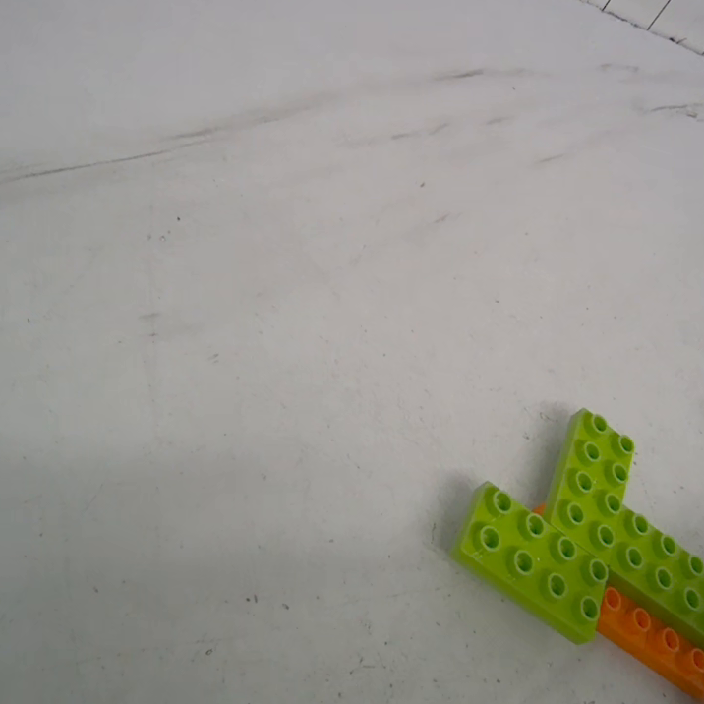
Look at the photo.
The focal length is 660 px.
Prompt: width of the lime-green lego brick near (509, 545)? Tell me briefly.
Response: 33 millimetres

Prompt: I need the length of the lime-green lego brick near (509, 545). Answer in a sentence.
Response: I'd put the lime-green lego brick near (509, 545) at 62 millimetres.

